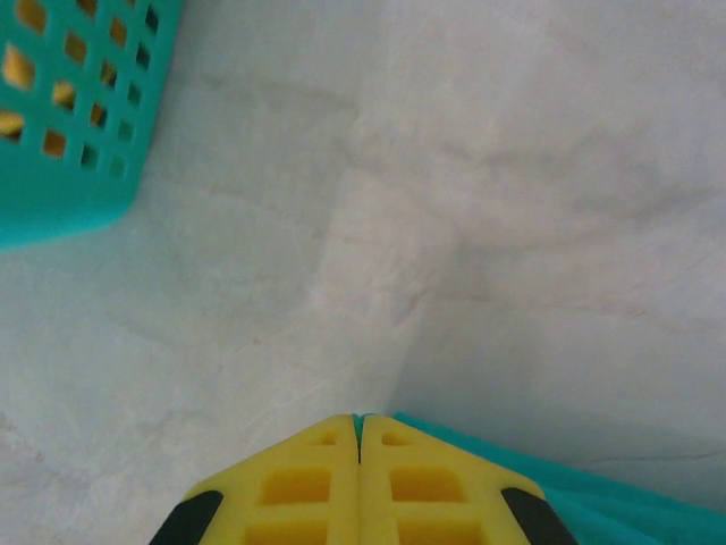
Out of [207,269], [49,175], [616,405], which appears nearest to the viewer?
[49,175]

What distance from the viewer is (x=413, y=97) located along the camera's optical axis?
0.426 ft

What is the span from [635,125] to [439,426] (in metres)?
0.099

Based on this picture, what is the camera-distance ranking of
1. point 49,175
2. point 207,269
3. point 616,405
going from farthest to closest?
point 207,269 → point 616,405 → point 49,175

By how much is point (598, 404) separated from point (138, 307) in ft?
0.463

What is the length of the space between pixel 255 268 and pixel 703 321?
12.5 centimetres

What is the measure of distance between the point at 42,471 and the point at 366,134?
157 millimetres

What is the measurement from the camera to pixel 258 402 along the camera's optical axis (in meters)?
0.137

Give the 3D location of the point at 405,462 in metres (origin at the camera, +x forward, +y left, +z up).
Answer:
(0.071, -0.008, -0.030)

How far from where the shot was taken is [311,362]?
0.134m

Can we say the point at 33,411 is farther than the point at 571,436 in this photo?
Yes

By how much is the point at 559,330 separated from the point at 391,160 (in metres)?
0.067

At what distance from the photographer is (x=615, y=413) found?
11.9 centimetres

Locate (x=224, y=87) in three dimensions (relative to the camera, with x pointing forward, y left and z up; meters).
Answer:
(0.141, 0.042, 0.059)

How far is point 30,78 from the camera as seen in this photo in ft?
0.286

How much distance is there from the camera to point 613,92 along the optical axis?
0.394 ft

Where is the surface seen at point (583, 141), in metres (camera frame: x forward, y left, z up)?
(0.121, -0.062, 0.036)

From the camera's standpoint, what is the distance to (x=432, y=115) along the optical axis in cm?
12.9

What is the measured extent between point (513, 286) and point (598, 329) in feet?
0.082

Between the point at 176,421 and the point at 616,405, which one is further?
the point at 176,421

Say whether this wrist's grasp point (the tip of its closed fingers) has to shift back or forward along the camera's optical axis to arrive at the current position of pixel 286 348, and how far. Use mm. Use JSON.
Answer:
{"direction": "forward", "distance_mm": 43}

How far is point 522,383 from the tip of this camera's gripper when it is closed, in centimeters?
5.5

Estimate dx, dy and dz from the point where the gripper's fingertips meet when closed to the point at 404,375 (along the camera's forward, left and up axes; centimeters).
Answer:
(3.6, -1.3, 0.6)

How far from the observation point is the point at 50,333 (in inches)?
5.95

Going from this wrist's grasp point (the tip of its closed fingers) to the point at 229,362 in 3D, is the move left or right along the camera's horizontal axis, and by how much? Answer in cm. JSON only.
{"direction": "left", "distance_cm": 4.0}

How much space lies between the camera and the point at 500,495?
6.1 cm
